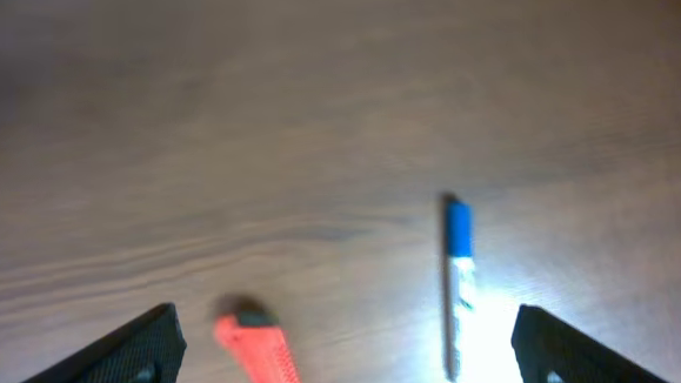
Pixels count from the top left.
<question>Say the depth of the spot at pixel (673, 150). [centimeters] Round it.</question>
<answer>29 centimeters.</answer>
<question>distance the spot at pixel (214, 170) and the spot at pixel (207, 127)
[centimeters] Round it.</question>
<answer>3 centimeters.</answer>
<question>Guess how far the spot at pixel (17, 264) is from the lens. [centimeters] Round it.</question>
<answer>26 centimeters.</answer>
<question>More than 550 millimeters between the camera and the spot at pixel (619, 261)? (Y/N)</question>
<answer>N.</answer>
